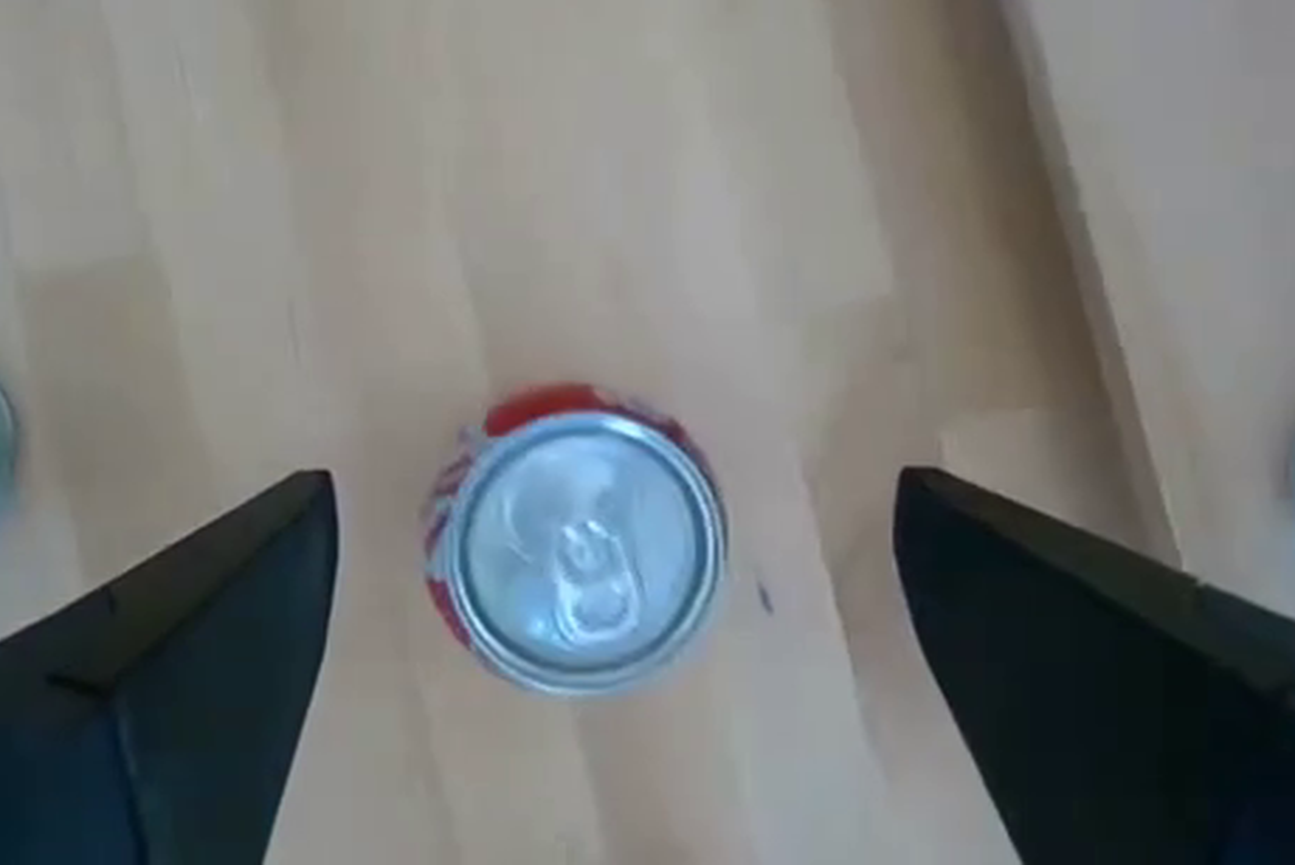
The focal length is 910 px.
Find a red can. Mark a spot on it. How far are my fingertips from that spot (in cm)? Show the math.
Where the fingertips would meet: pixel (621, 514), depth ≈ 10.9 cm
Red can: pixel (578, 550), depth ≈ 17.4 cm
Forward = object depth − fingertip depth = 17.4 − 10.9 = 6.5 cm
Right of the fingertips ≈ -0.2 cm
Down from the fingertips ≈ 1.8 cm
Straight-line distance = √(forward² + right² + down²) = √(6.5² + (-0.2)² + 1.8²) = 6.7 cm
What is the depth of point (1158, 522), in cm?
26.9
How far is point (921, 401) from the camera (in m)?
0.306
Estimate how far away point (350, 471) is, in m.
0.294
